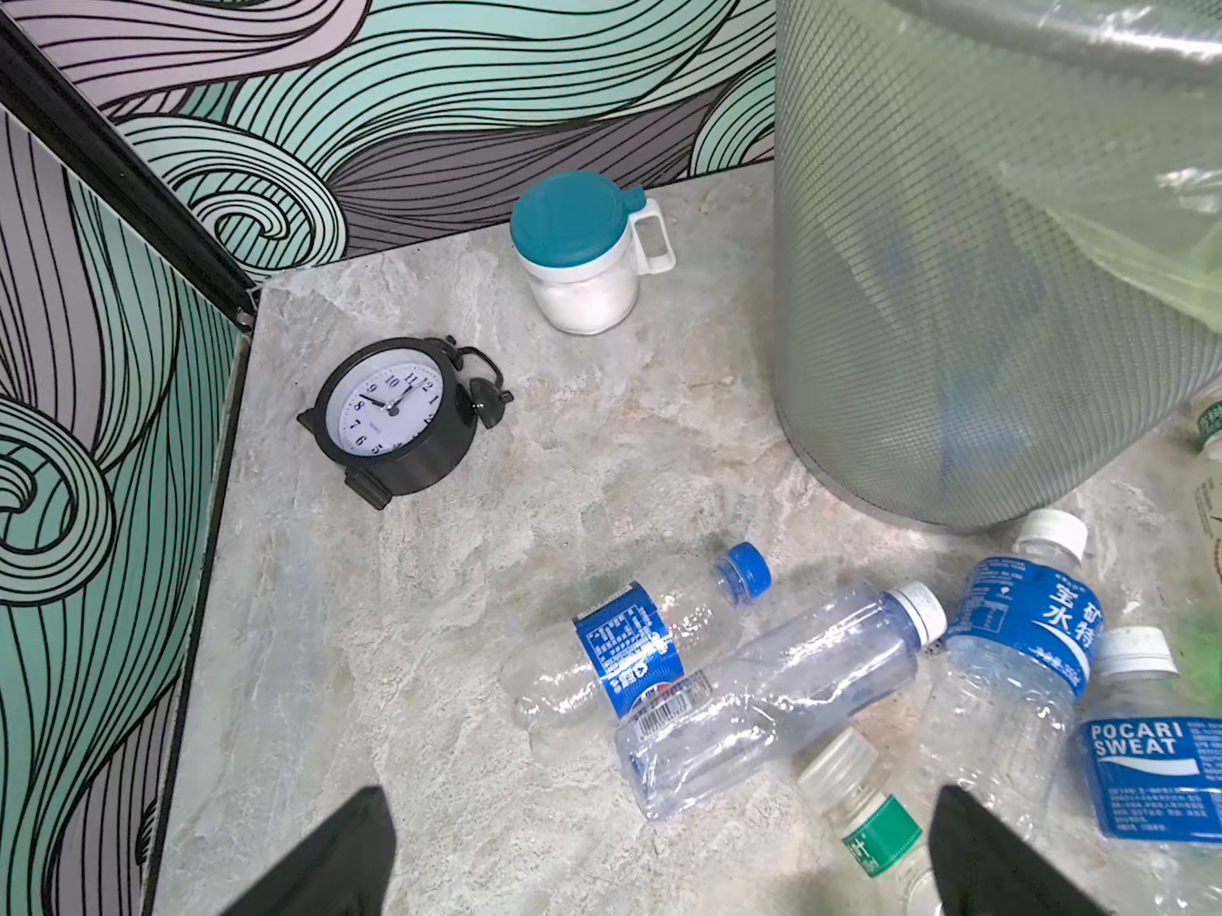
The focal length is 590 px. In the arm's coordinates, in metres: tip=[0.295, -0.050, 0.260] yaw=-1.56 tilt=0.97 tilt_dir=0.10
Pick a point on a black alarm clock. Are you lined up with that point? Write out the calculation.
Black alarm clock: at (397, 407)
Going straight down, the gripper lands at: (716, 815)
Gap right in the picture ~ -0.217 m
Gap up in the picture ~ 0.246 m
Picture right, in the arm's axes = (cos(yaw), sin(yaw)) = (cos(-1.56), sin(-1.56)) = (0.011, -1.000)
Picture up, in the arm's axes = (-sin(yaw), cos(yaw)) = (1.000, 0.011)
Move = gap right * picture right + gap up * picture up = -0.217 * (0.011, -1.000) + 0.246 * (1.000, 0.011) = (0.244, 0.220) m
Goal = tip + move = (0.295, -0.050) + (0.244, 0.220) = (0.539, 0.170) m
Distance to move = sqrt(0.244**2 + 0.220**2) = 0.329 m
Lined up (within 0.02 m)? 0.329 >= 0.02, so no
